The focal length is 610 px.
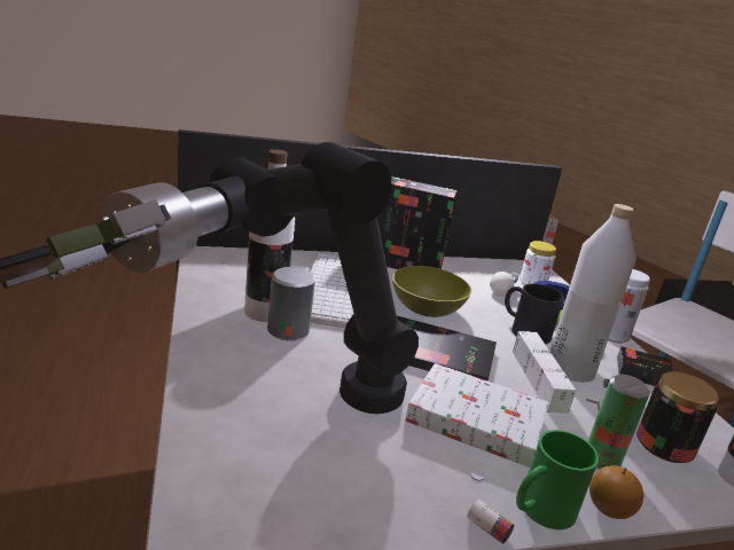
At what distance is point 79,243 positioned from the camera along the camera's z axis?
510mm

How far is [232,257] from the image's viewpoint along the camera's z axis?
133.2cm

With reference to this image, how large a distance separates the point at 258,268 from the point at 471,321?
1.440ft

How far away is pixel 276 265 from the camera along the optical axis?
1.056 metres

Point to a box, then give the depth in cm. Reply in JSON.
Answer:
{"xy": [642, 366], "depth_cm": 108.5}

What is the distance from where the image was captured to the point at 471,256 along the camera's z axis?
157.8 cm

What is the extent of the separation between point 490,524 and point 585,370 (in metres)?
0.434

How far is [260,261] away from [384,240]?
400 millimetres

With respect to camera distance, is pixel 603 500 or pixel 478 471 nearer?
pixel 603 500

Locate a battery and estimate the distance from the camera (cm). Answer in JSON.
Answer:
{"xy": [490, 521], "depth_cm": 70.5}

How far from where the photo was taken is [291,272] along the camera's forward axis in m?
1.044

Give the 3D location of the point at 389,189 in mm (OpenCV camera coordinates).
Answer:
(27, -101, 719)

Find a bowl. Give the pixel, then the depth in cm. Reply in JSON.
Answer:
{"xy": [430, 289], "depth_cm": 128.0}

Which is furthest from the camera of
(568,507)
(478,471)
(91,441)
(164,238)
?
(91,441)

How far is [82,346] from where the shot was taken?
213.1cm

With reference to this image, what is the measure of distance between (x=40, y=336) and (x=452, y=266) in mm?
1525

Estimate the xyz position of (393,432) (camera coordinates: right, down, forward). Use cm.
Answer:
(3.9, 22.4, 86.4)

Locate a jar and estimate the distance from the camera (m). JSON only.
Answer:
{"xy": [538, 262], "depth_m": 1.375}

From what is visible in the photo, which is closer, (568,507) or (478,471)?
(568,507)

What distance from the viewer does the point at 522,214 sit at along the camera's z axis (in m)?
1.558

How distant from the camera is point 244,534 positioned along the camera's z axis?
26.46 inches
